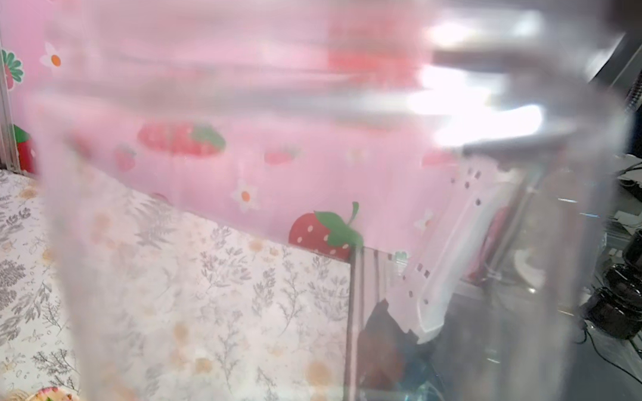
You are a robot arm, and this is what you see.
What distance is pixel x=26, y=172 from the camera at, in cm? Around 79.2 cm.
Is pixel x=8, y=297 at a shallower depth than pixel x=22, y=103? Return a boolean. True
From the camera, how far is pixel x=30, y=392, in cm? Around 43.7 cm.
